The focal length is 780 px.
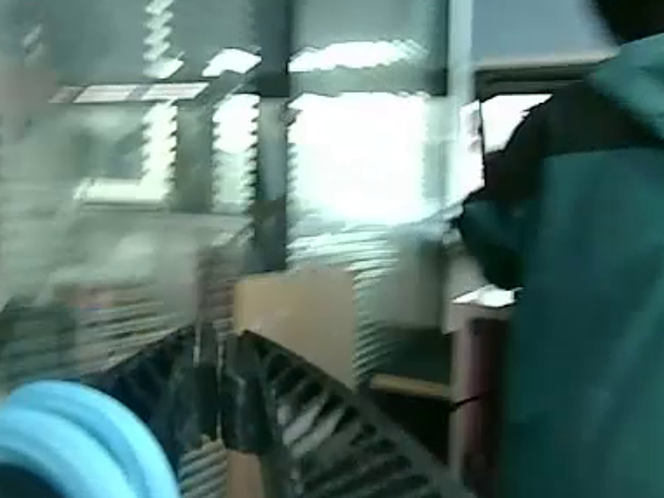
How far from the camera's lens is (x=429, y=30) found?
1710 millimetres

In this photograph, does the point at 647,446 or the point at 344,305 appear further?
the point at 344,305

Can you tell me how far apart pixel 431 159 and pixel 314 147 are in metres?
0.506

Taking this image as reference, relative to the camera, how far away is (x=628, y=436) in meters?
0.860

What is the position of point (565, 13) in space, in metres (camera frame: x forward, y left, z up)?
(1.892, -0.546, 0.556)

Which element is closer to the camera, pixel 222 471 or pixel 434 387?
pixel 222 471

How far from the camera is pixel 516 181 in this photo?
39.26 inches

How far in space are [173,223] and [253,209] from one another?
0.178 metres

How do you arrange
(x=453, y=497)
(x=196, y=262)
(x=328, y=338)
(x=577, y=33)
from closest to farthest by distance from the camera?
1. (x=453, y=497)
2. (x=196, y=262)
3. (x=328, y=338)
4. (x=577, y=33)

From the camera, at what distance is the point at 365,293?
4.968 ft

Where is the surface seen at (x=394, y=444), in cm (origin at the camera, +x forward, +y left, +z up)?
(10.5, -0.8, -2.6)

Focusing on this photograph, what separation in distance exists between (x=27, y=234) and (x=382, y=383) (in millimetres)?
931

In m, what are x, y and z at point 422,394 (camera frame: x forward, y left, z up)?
(1.662, -0.187, -0.302)

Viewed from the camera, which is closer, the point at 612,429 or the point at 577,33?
the point at 612,429

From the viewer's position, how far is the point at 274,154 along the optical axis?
1.227m

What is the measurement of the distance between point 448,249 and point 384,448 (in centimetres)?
179.3

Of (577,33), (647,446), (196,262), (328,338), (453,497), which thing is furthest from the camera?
(577,33)

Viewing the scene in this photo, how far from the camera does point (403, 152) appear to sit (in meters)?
1.635

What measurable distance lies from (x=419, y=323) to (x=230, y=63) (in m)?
0.848

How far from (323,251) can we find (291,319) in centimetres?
14.9

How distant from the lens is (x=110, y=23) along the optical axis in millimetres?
910

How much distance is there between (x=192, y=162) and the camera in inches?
41.86

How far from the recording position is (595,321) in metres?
0.891
